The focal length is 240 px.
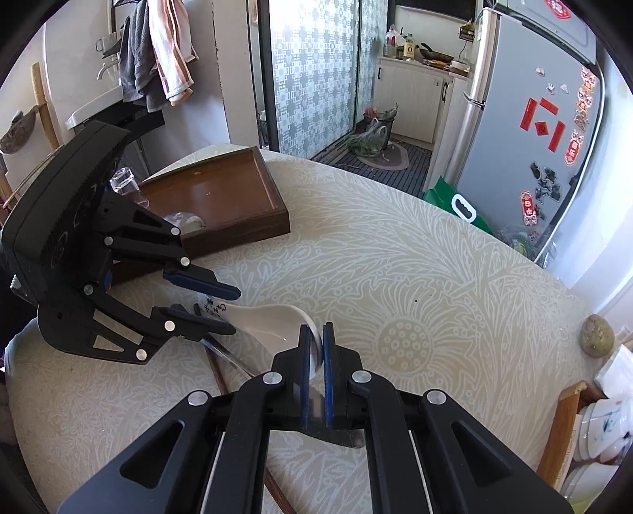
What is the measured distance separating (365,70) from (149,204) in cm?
173.8

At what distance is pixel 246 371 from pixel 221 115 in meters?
0.720

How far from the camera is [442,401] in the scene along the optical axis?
6.2 cm

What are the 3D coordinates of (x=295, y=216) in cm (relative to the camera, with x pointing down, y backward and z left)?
(-5.6, -26.3, 2.2)

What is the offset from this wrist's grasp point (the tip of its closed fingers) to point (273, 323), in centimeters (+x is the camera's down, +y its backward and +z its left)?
(-0.2, -1.4, 2.7)

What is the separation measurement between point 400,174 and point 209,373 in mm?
1541

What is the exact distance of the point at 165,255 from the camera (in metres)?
0.147

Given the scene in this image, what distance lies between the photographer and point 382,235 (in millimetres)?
244

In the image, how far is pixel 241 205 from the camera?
10.30 inches

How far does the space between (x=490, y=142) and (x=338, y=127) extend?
108.2cm

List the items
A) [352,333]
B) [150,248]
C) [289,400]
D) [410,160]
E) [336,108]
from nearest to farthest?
[289,400] → [150,248] → [352,333] → [336,108] → [410,160]

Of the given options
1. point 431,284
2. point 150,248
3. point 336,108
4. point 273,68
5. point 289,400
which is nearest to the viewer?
point 289,400

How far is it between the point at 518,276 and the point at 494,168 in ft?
1.676

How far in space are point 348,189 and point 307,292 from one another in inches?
6.38

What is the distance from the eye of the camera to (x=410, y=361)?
0.529 ft

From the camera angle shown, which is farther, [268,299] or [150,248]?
[268,299]

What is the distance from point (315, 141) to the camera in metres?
1.190

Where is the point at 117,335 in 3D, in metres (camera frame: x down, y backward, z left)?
(0.041, -0.104, 0.118)

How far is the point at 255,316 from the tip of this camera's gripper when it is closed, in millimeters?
46

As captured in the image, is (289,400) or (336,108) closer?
(289,400)

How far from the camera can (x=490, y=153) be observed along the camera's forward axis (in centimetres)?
49.5

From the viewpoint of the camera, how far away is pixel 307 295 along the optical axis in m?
0.200

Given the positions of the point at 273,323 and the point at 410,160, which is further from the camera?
the point at 410,160

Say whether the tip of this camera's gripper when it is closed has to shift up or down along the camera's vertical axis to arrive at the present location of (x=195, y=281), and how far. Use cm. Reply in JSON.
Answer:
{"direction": "up", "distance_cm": 2.6}

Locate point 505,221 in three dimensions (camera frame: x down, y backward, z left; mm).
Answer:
(-147, -596, -606)

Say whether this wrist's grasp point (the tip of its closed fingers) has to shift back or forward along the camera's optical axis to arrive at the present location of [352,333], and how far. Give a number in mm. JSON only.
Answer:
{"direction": "forward", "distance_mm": 49}

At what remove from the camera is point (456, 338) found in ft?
0.559
